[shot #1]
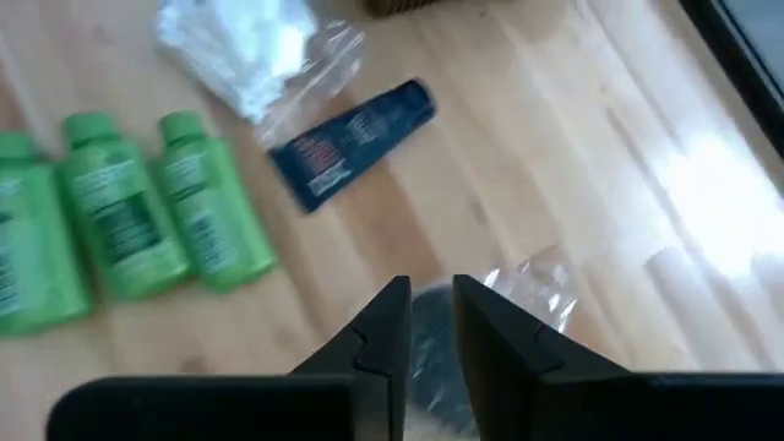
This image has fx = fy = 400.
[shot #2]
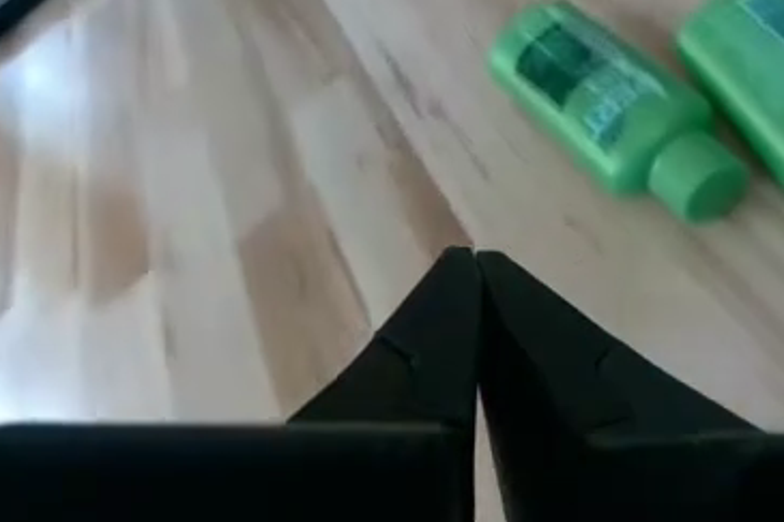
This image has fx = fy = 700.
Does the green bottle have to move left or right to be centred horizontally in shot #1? Right
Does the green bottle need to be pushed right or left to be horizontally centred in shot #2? Left
